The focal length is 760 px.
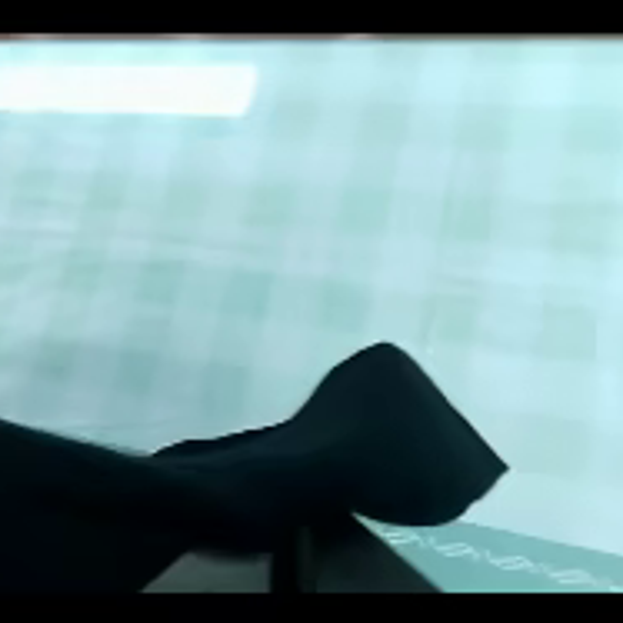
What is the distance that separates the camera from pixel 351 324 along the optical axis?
566 mm

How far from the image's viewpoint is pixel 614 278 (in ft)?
1.720

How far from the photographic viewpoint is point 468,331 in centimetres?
54.0

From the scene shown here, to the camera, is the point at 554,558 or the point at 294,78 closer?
the point at 554,558

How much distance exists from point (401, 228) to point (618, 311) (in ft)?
0.535

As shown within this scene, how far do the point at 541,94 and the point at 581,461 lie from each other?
27.4 cm

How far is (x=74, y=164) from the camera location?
0.694 metres

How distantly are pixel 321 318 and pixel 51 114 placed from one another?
351mm

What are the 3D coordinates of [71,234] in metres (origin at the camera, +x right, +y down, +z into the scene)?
(-0.211, -0.067, 0.668)

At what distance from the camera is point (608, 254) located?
0.531m

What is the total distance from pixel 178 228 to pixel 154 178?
0.058 metres

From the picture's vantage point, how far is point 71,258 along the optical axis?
2.157 ft

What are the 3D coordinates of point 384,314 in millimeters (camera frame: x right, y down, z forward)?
(53, 3, 562)

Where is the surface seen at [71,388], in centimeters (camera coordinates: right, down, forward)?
(-19.6, 6.2, 61.4)

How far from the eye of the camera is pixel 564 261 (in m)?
0.538

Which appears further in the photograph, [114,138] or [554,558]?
[114,138]

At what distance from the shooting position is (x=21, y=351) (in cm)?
63.9

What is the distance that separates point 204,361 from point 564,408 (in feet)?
0.866

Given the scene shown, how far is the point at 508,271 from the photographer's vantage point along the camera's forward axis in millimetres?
547

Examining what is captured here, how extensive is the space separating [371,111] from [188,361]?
0.248 m
